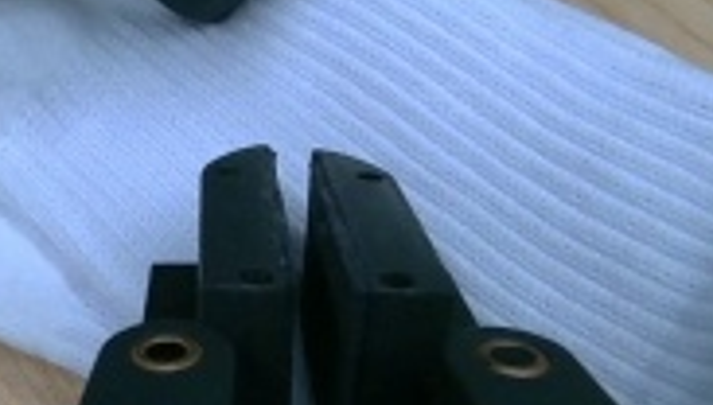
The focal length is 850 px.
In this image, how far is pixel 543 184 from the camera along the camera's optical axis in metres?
0.120

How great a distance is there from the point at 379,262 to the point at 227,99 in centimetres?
5.8

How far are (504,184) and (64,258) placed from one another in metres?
0.060

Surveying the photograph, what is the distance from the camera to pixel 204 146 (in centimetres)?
12.5

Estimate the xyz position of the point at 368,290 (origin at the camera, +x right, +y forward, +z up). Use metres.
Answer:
(0.001, 0.077, -0.008)

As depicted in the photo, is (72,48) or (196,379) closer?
(196,379)

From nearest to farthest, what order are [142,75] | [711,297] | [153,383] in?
1. [153,383]
2. [711,297]
3. [142,75]

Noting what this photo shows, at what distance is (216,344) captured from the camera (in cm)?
7.1

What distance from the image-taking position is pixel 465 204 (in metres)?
0.118

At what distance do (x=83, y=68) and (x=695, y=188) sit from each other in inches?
3.58

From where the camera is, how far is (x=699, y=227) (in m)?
0.116

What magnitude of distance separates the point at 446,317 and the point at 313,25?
73 millimetres

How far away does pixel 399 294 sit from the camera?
77mm

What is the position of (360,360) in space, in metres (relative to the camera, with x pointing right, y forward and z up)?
(0.000, 0.078, -0.014)

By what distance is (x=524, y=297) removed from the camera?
4.29 inches

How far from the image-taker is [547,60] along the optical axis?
0.133m

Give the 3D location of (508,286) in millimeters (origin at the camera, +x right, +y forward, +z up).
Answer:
(18, 110, -10)

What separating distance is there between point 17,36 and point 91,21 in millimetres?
13

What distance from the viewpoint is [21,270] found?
4.19 inches

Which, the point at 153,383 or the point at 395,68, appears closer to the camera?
the point at 153,383

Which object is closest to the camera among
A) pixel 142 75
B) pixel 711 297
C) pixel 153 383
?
pixel 153 383

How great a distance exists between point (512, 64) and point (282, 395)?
72 millimetres

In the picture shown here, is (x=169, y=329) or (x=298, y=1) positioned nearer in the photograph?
(x=169, y=329)
